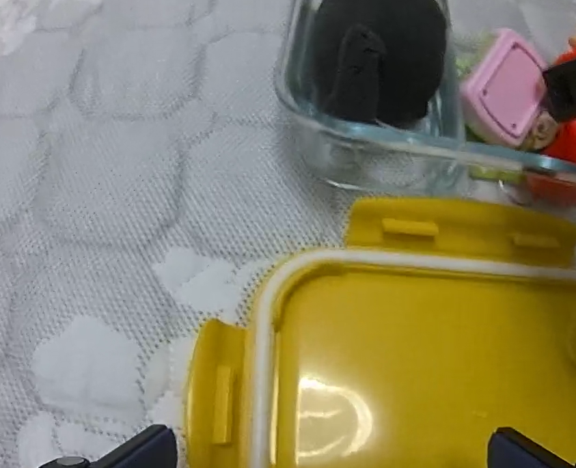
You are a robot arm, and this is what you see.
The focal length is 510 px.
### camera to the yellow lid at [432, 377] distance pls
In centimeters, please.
19.4 cm

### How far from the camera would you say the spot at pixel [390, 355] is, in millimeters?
198 mm

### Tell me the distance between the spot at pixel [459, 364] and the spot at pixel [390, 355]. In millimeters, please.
30 mm

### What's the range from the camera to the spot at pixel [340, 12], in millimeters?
218 mm

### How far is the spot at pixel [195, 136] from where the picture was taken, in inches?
9.7 in

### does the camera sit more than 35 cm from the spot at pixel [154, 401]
no

